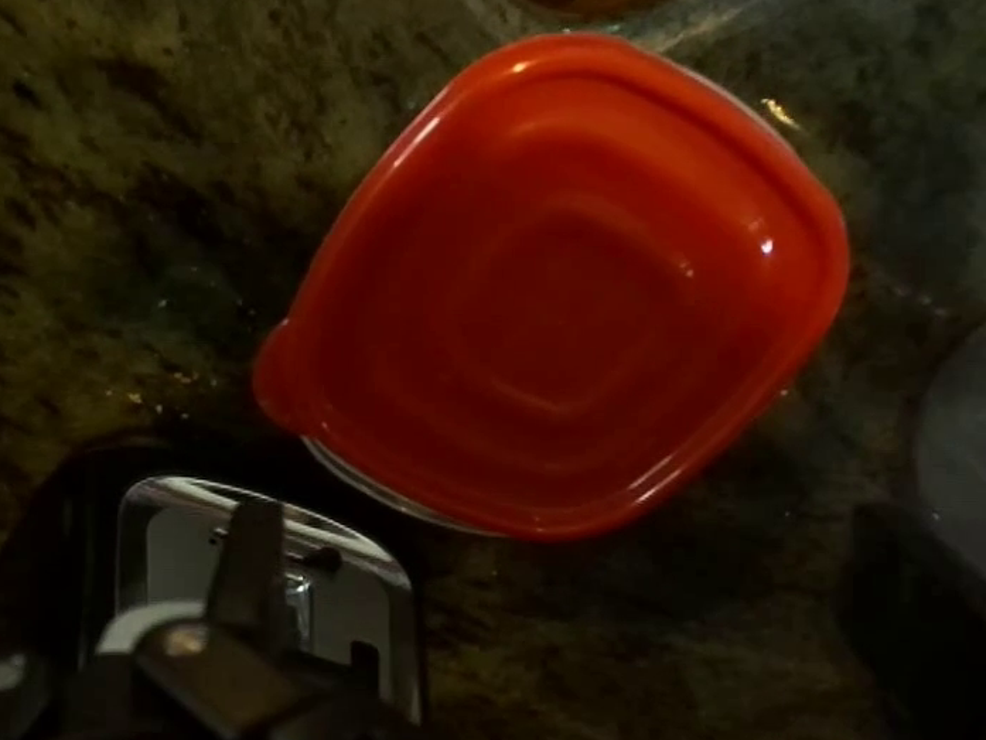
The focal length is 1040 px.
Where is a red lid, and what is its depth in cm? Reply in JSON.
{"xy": [565, 304], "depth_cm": 32.3}
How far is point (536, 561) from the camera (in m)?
0.518
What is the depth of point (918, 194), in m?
0.416
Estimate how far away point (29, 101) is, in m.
0.357
